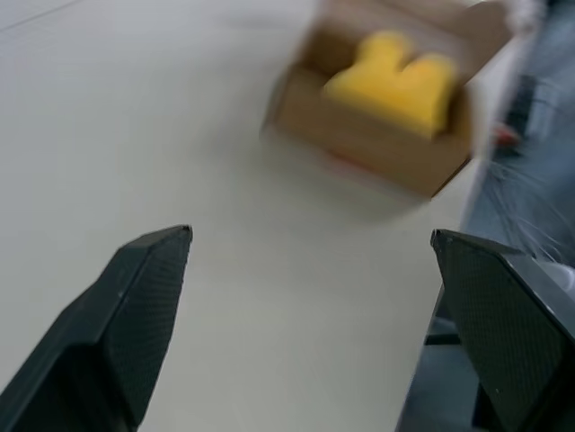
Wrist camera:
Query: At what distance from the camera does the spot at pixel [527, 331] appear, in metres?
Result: 0.064 m
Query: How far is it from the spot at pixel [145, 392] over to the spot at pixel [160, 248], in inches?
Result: 1.1 in
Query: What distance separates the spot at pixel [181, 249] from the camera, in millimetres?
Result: 94 mm
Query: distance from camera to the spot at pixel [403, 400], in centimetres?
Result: 18.7 cm
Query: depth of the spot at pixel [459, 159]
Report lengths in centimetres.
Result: 25.4 cm
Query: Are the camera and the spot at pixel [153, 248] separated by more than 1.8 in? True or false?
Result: True
